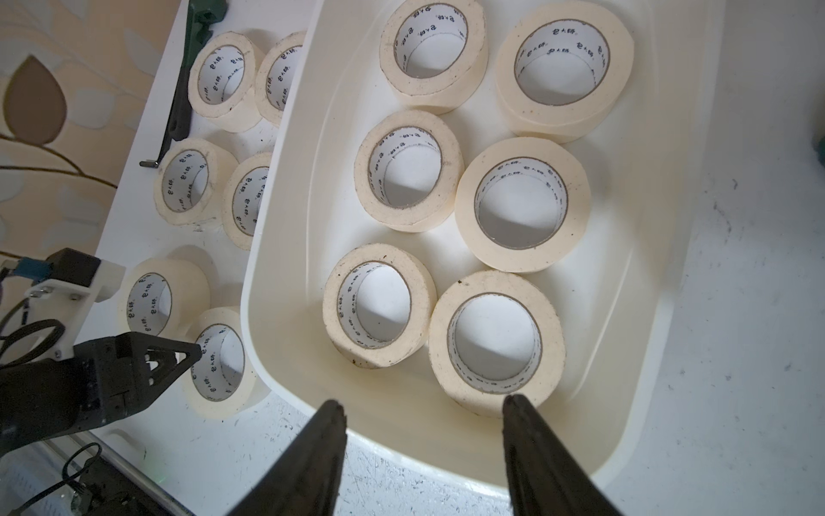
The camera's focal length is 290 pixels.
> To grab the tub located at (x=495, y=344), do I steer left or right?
right
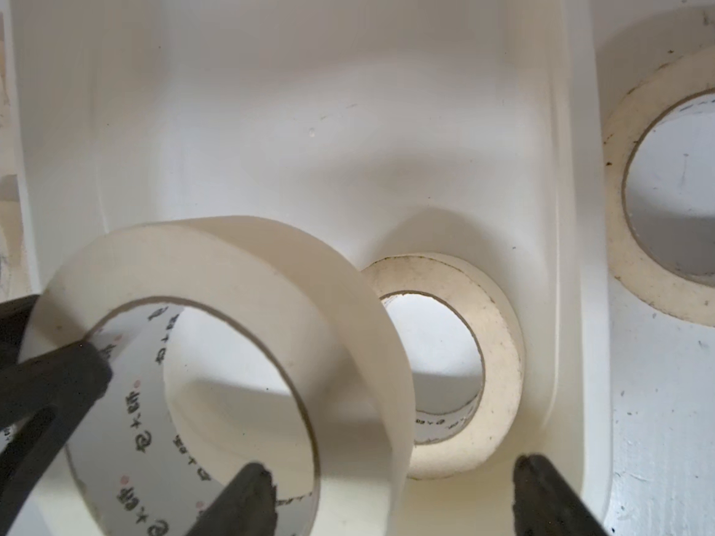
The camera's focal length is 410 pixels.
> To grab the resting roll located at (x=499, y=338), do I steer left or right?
right
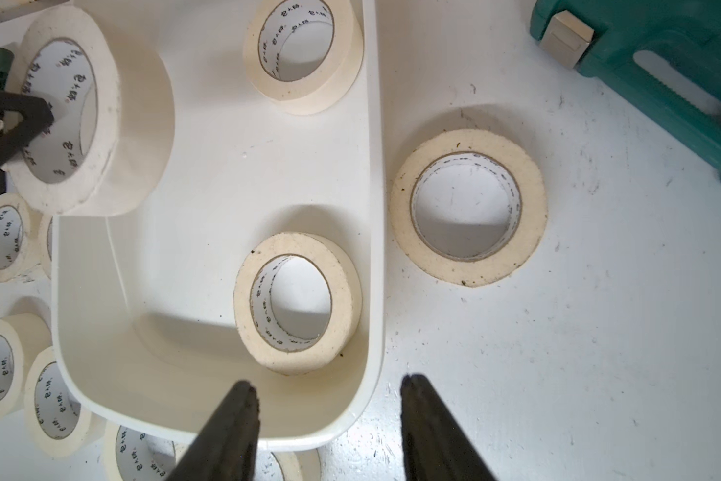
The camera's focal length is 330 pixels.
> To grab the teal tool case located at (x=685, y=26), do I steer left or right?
right
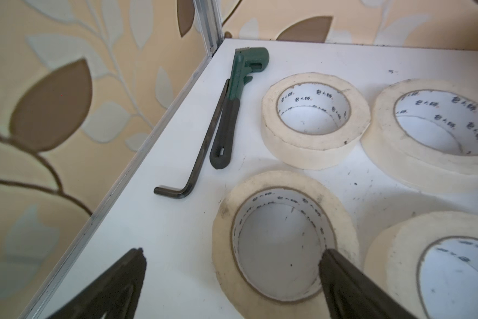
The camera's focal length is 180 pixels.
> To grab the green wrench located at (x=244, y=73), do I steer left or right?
right
